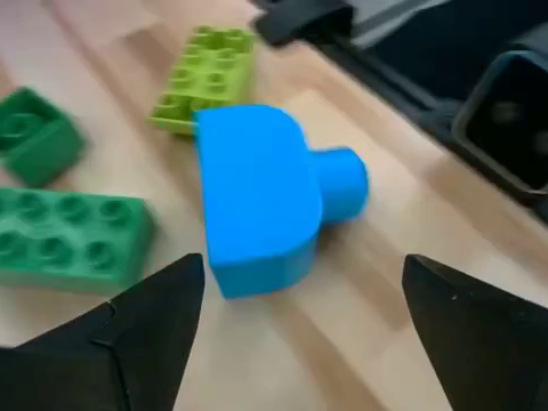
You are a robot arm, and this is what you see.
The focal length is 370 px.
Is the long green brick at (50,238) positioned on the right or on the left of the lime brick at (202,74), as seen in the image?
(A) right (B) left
(B) left
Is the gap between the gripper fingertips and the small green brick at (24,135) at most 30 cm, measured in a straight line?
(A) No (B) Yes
(B) Yes
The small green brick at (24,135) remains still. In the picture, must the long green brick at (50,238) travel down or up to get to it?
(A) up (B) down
(A) up
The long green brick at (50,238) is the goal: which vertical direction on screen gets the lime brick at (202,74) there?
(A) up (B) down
(B) down
